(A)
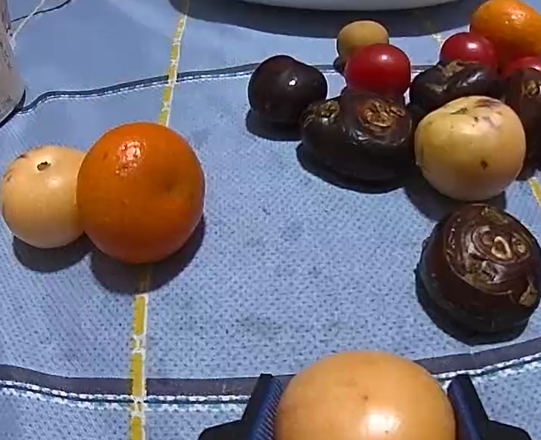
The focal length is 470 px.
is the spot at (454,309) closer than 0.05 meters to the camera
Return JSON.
{"answer": false}
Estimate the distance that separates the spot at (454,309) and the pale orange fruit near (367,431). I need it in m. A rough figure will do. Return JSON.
{"answer_m": 0.05}
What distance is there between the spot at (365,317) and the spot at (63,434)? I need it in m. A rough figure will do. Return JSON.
{"answer_m": 0.10}
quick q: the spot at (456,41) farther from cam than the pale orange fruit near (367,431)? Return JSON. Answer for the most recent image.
{"answer": true}
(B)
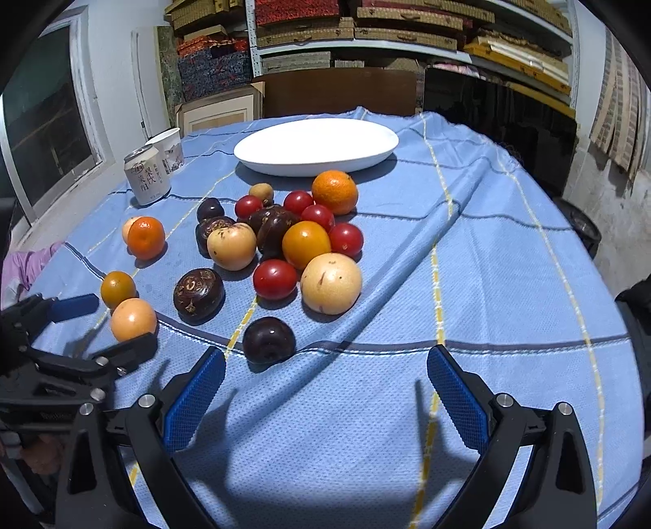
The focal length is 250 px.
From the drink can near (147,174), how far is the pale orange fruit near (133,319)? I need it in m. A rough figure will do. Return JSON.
{"answer_m": 0.26}
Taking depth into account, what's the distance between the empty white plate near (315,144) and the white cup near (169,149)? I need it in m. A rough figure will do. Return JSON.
{"answer_m": 0.27}
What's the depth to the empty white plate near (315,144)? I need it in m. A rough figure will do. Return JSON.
{"answer_m": 0.40}
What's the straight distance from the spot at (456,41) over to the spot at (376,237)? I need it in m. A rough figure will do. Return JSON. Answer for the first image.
{"answer_m": 0.12}
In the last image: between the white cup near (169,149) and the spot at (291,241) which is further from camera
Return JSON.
{"answer": "white cup near (169,149)"}
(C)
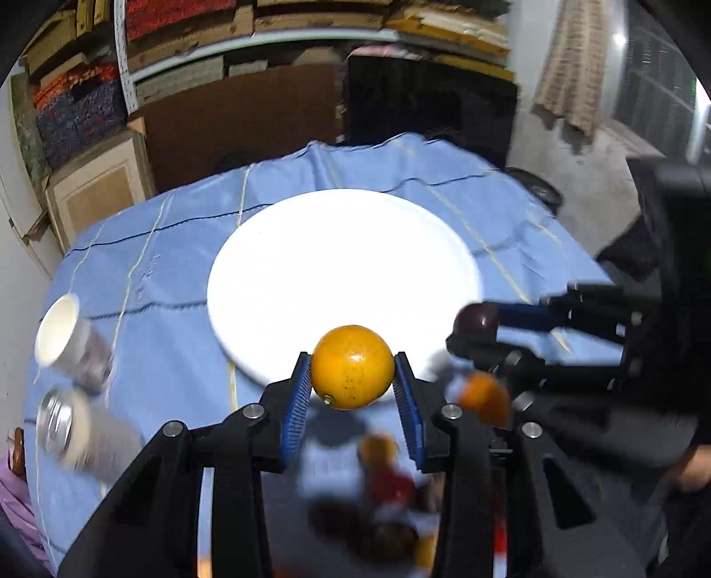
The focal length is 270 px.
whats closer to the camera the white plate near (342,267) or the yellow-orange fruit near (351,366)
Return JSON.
{"answer": "yellow-orange fruit"}
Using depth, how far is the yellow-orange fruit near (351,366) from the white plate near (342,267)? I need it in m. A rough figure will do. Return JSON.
{"answer_m": 0.19}
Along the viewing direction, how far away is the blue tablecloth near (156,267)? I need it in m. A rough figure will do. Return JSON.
{"answer_m": 0.29}
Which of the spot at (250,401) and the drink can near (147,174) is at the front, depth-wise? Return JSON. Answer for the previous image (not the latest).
{"answer": "spot at (250,401)"}
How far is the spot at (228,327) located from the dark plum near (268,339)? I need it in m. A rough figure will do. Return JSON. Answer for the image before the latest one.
{"answer_m": 0.05}
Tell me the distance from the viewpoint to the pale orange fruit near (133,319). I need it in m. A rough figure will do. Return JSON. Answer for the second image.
{"answer_m": 0.14}
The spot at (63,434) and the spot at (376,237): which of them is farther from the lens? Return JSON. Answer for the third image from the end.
{"answer": "spot at (376,237)"}
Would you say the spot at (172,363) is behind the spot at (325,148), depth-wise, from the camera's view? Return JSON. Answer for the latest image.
{"answer": false}
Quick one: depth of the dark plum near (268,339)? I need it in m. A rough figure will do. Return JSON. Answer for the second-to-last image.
{"answer_m": 0.14}
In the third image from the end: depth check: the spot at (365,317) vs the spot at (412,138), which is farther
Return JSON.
{"answer": "spot at (412,138)"}
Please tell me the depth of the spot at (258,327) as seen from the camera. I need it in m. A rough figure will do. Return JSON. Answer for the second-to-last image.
{"answer_m": 0.14}
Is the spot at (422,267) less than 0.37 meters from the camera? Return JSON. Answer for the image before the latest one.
{"answer": true}
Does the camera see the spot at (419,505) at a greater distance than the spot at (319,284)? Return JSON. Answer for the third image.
{"answer": false}
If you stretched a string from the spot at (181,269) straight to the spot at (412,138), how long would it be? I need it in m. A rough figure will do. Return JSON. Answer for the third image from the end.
{"answer_m": 0.10}
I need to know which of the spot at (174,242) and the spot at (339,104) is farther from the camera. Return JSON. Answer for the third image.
{"answer": "spot at (339,104)"}
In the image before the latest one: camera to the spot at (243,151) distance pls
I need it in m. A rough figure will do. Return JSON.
{"answer_m": 0.35}
